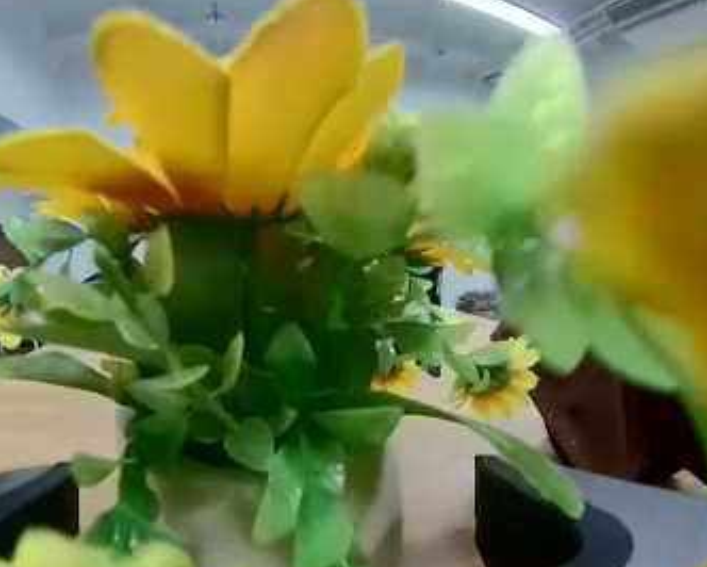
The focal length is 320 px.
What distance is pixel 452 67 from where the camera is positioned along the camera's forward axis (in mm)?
3518

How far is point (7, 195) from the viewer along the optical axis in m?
2.04

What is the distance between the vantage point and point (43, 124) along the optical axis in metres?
1.91

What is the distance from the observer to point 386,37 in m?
2.90

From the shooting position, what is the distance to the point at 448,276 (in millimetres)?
3820
